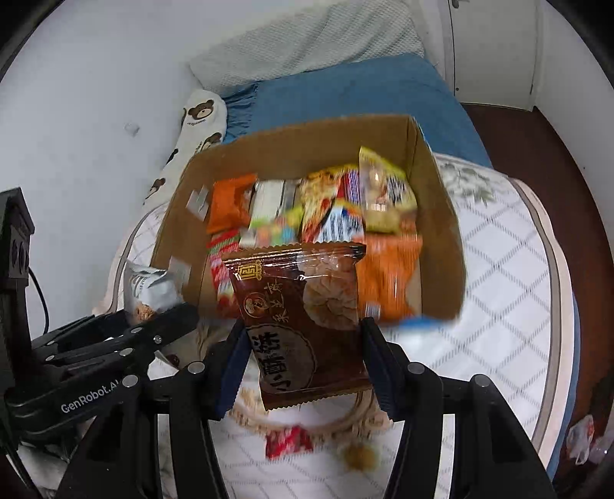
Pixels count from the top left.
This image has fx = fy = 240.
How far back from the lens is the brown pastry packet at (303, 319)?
0.094 m
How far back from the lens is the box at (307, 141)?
0.288 m
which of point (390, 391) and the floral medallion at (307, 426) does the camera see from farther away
the floral medallion at (307, 426)
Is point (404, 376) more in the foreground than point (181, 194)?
yes
